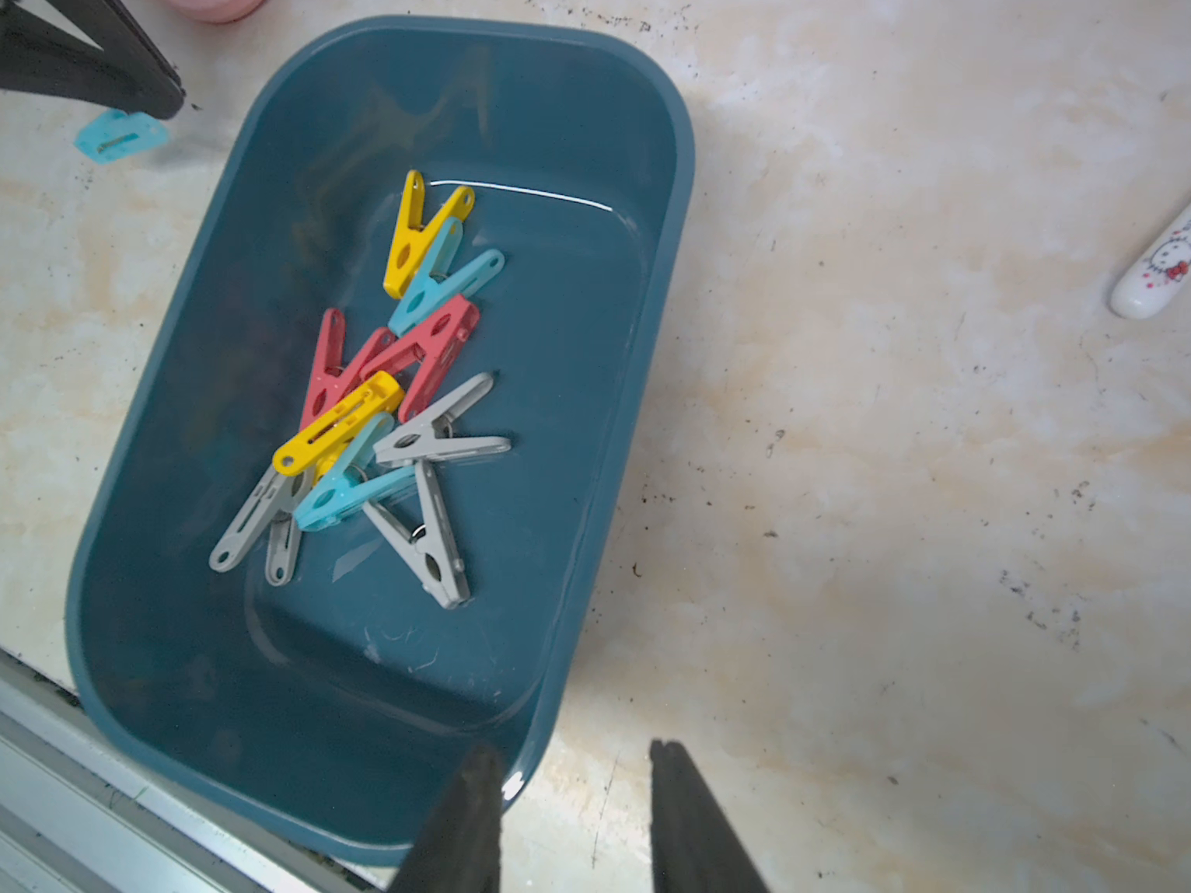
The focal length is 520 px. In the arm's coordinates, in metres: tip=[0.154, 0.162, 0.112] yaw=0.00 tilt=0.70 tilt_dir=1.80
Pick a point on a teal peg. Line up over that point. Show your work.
Teal peg: pixel (121, 132)
Going straight down, the gripper lands at: (633, 653)
Gap right in the picture ~ -0.248 m
Gap up in the picture ~ 0.223 m
Picture right, in the arm's axes = (cos(yaw), sin(yaw)) = (cos(0.00), sin(0.00)) = (1.000, 0.000)
Picture up, in the arm's axes = (-sin(yaw), cos(yaw)) = (0.000, 1.000)
Move = gap right * picture right + gap up * picture up = -0.248 * (1.000, 0.000) + 0.223 * (0.000, 1.000) = (-0.248, 0.223) m
New position = tip + move = (0.154, 0.162) + (-0.248, 0.223) = (-0.094, 0.385) m
Distance to move = sqrt((-0.248)**2 + 0.223**2) = 0.334 m
Lined up to begin with (within 0.02 m)? 0.334 >= 0.02, so no
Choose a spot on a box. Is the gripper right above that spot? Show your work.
Box: pixel (488, 121)
Going straight down, the gripper lands at: (633, 653)
Gap right in the picture ~ -0.060 m
Gap up in the picture ~ 0.208 m
Picture right, in the arm's axes = (cos(yaw), sin(yaw)) = (cos(0.00), sin(0.00)) = (1.000, 0.000)
Picture up, in the arm's axes = (-sin(yaw), cos(yaw)) = (0.000, 1.000)
Move = gap right * picture right + gap up * picture up = -0.060 * (1.000, 0.000) + 0.208 * (0.000, 1.000) = (-0.060, 0.208) m
New position = tip + move = (0.154, 0.162) + (-0.060, 0.208) = (0.094, 0.370) m
Distance to move = sqrt((-0.060)**2 + 0.208**2) = 0.216 m
Lined up (within 0.02 m)? 0.216 >= 0.02, so no
